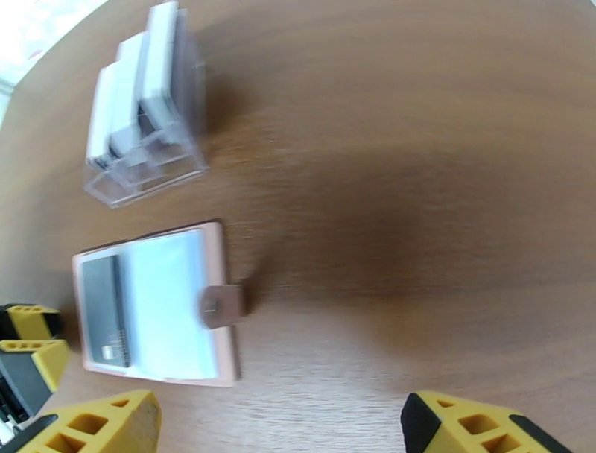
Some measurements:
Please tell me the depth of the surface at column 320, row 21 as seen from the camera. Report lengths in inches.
7.6 in or so.
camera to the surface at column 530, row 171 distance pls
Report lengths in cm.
14.6 cm.
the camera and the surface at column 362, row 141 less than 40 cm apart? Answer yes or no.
Yes.
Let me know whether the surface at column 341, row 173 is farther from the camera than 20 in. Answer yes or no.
No.
